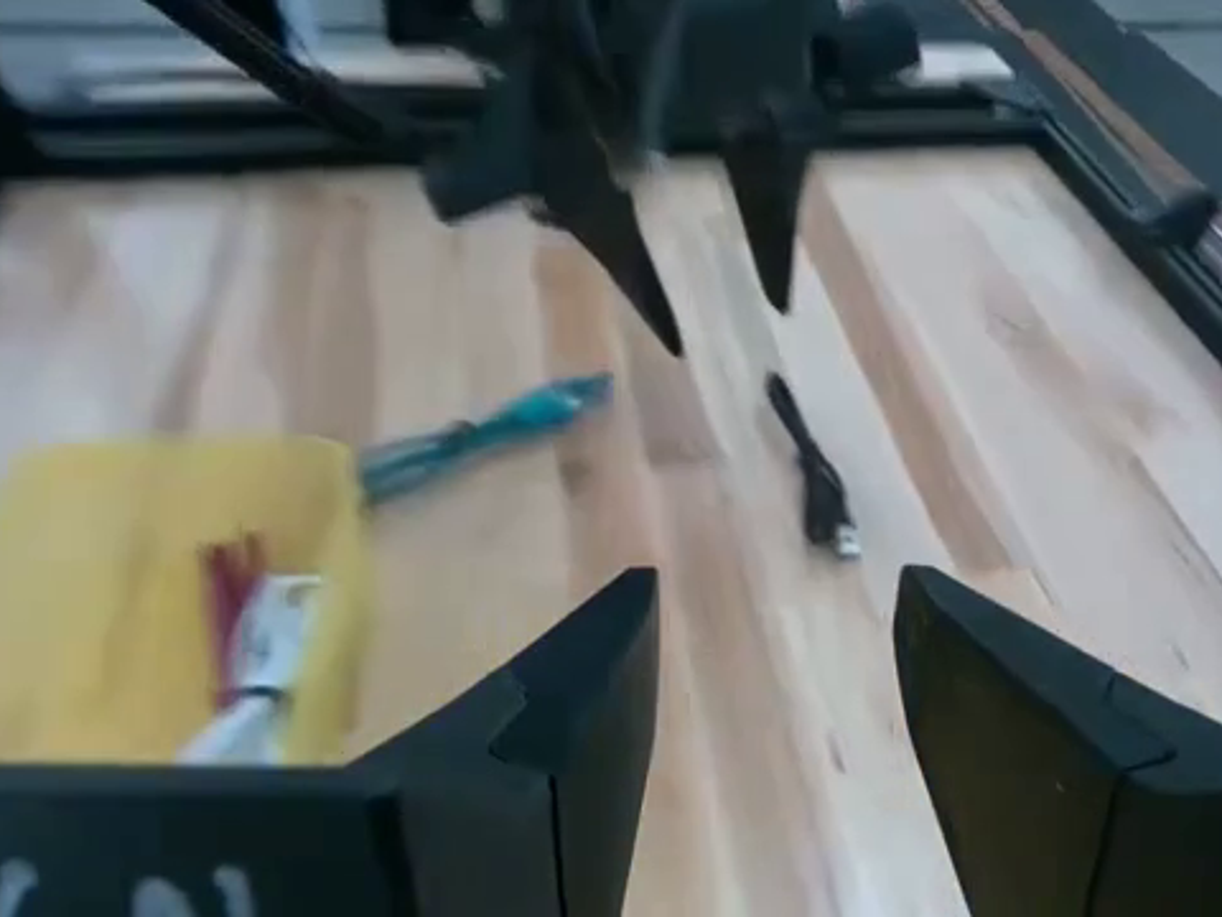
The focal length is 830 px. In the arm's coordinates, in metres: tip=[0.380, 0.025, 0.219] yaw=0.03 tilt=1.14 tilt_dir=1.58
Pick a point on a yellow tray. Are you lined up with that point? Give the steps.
Yellow tray: pixel (54, 671)
Spot straight below the gripper: below the image
Offset right in the image ≈ -0.249 m
Offset up in the image ≈ 0.098 m
Image right, in the arm's axes = (cos(yaw), sin(yaw)) = (cos(0.03), sin(0.03)) = (1.000, 0.030)
Image up, in the arm's axes = (-sin(yaw), cos(yaw)) = (-0.030, 1.000)
Move = offset right × image right + offset up × image up = -0.249 × (1.000, 0.030) + 0.098 × (-0.030, 1.000) = (-0.252, 0.091) m
Target = tip + move = (0.380, 0.025) + (-0.252, 0.091) = (0.128, 0.116) m
Length of the move = √((-0.252)² + 0.091²) = 0.268 m
Lined up (within 0.02 m)? 0.268 ≥ 0.02, so no
